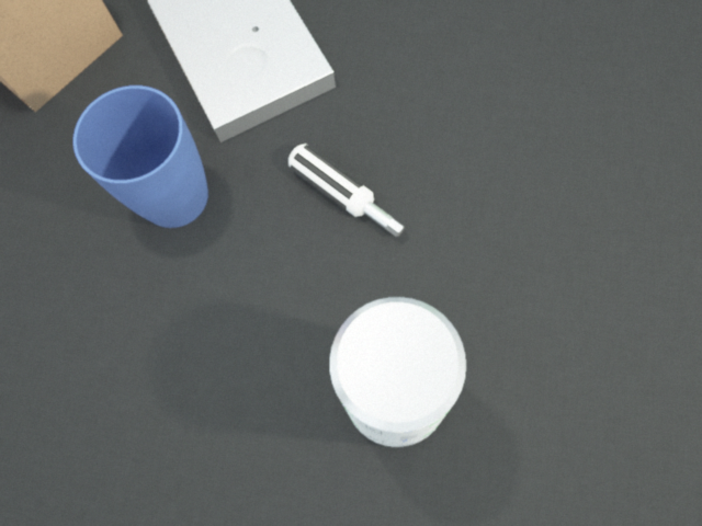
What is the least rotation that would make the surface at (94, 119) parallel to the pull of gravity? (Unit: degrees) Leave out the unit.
1
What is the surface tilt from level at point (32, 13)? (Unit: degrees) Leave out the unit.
90
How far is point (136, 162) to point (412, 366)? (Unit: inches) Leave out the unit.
10.7
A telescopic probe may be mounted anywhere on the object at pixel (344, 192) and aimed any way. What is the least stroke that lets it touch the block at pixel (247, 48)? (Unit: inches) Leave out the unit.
1.6
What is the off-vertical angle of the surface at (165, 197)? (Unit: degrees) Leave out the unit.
4
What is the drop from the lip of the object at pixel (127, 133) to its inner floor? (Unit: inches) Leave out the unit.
3.5
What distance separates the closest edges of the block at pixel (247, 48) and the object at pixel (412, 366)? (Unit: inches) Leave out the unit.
7.7
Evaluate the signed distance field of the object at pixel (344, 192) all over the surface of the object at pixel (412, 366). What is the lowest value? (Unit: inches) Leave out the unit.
2.9
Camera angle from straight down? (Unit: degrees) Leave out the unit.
19
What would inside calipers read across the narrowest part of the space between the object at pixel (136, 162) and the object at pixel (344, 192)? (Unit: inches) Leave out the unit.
2.4
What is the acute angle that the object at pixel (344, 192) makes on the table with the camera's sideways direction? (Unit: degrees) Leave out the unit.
40
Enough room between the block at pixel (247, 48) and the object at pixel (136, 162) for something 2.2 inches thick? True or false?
False.
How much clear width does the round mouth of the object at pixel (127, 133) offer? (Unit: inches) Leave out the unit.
2.5
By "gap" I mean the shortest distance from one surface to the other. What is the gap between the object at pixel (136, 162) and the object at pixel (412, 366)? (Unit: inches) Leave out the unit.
5.9
